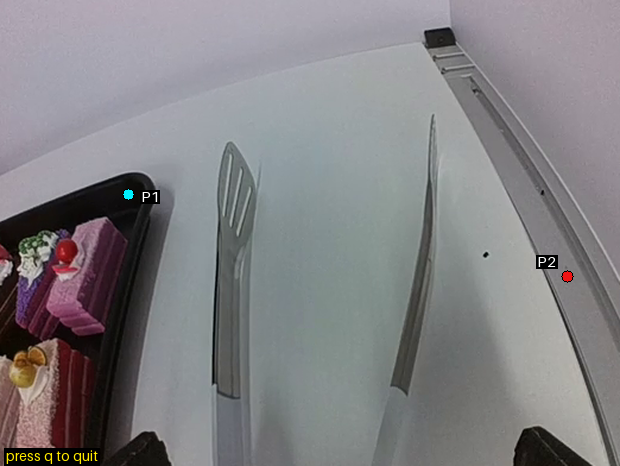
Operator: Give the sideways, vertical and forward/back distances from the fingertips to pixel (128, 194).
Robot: Left: 15.4 cm / up: 0.7 cm / forward: 19.9 cm.
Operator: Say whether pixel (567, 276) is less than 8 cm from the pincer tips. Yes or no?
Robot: No.
